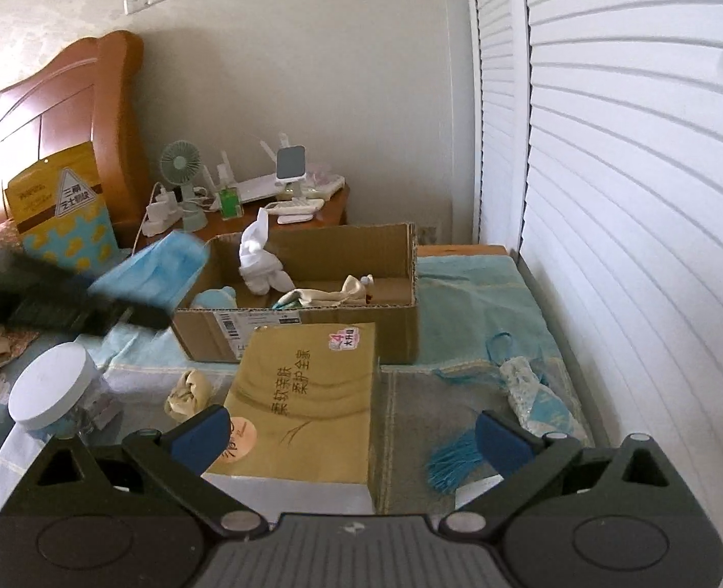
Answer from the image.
> The point at (234, 283) is how far from the camera?
44.0cm.
> depth from camera for the point at (436, 124)
89.0cm.
> Which one is less deep in the scene, the point at (237, 456) or the point at (244, 380)?
The point at (237, 456).
> Depth of the point at (245, 69) from the viewer?
82.9cm.
> I want to know how far the point at (559, 411) is from the camera.
22.0cm.
